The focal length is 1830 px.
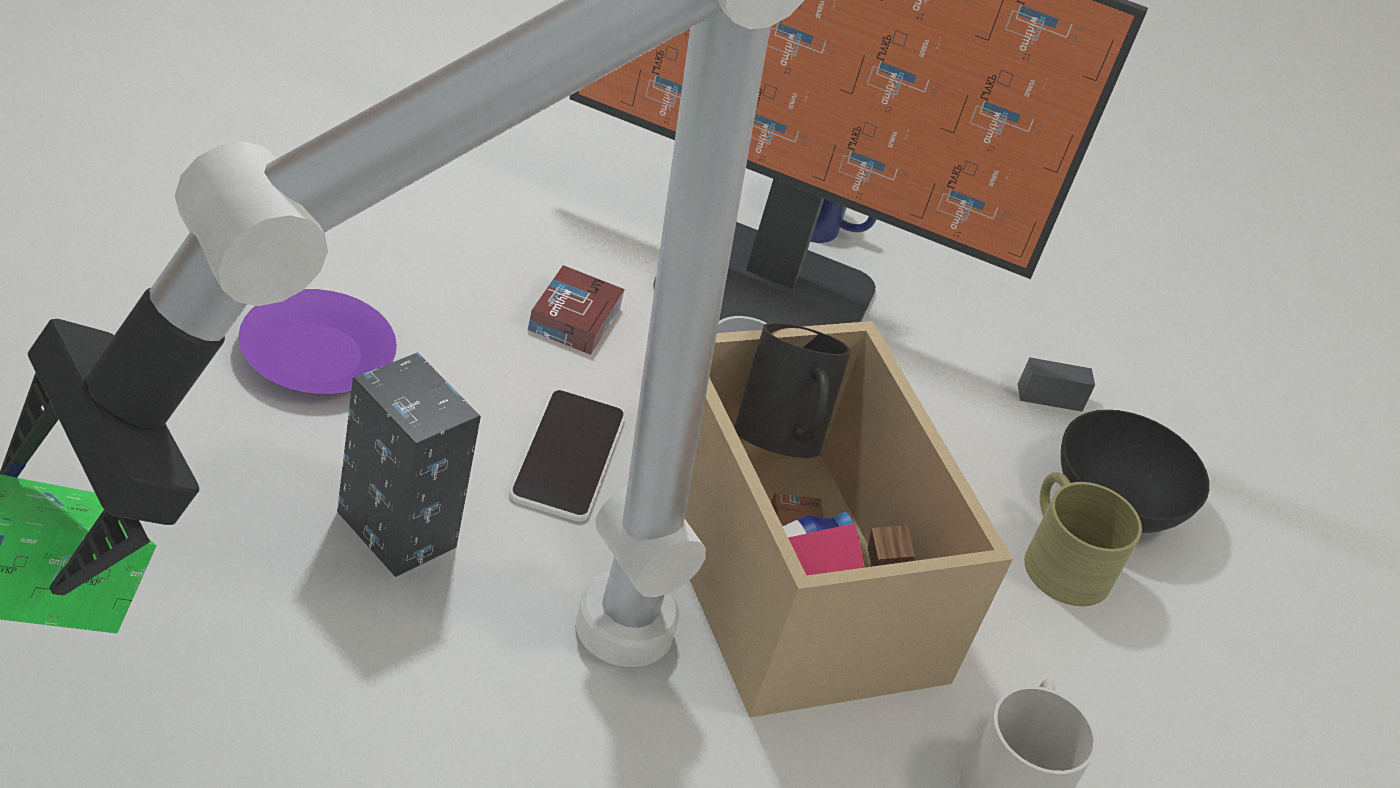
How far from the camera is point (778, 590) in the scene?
149.2 centimetres

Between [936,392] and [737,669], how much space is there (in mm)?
480

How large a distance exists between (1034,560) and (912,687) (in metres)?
0.211

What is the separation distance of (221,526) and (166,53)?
72.5 cm

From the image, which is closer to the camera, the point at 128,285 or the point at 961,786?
the point at 961,786

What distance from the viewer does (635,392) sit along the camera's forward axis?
1838mm

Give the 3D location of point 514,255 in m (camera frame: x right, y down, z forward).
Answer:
(-0.198, -0.148, 1.954)

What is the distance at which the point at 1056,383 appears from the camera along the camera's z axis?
194.0 cm

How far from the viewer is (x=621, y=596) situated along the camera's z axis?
1.546 metres

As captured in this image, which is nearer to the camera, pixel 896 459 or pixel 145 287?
pixel 896 459

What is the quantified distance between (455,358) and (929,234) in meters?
0.501

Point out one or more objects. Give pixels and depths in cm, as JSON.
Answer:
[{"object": "box", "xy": [576, 309], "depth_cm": 186.7}, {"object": "plate", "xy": [316, 341], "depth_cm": 178.7}]

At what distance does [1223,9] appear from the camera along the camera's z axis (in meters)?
2.728

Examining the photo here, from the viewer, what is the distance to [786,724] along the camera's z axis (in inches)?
61.89

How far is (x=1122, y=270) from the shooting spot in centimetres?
217.6

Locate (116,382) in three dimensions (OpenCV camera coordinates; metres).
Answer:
(-0.346, -0.007, 1.085)

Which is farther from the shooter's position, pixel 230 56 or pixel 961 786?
pixel 230 56

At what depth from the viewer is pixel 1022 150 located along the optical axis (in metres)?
1.792
